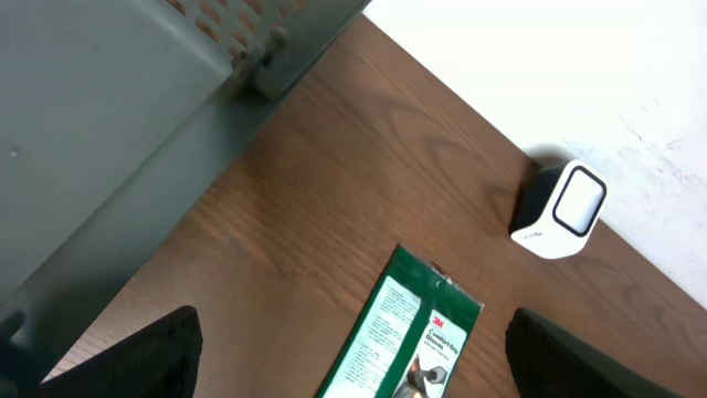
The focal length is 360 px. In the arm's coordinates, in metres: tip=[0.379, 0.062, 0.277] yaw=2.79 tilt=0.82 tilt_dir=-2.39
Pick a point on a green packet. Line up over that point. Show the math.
Green packet: pixel (405, 342)
Going straight down, the gripper lands at: (223, 301)
Offset right in the picture ≈ 0.196 m
Offset up in the picture ≈ -0.044 m
Picture right, in the arm's axes = (cos(yaw), sin(yaw)) = (cos(2.79), sin(2.79)) = (-0.939, 0.344)
Picture up, in the arm's axes = (-sin(yaw), cos(yaw)) = (-0.344, -0.939)
Move = offset right × picture right + offset up × picture up = 0.196 × (-0.939, 0.344) + (-0.044) × (-0.344, -0.939) = (-0.169, 0.109) m
Goal = tip + move = (0.379, 0.062) + (-0.169, 0.109) = (0.210, 0.171) m
Distance to move = √((-0.169)² + 0.109²) = 0.201 m
Lined up to begin with (within 0.02 m)? 0.201 ≥ 0.02, so no
